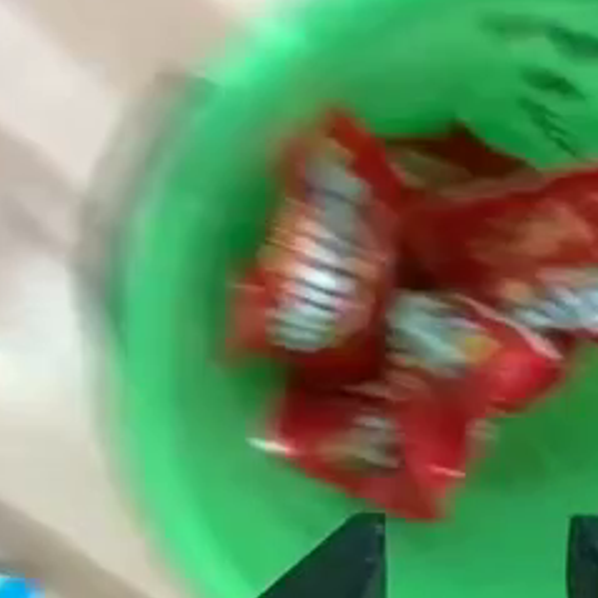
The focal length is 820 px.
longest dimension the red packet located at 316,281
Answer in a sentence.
The maximum extent of the red packet located at 316,281 is roughly 3 inches.
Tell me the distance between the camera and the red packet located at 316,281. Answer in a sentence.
The distance between the camera and the red packet located at 316,281 comes out to 8 inches.
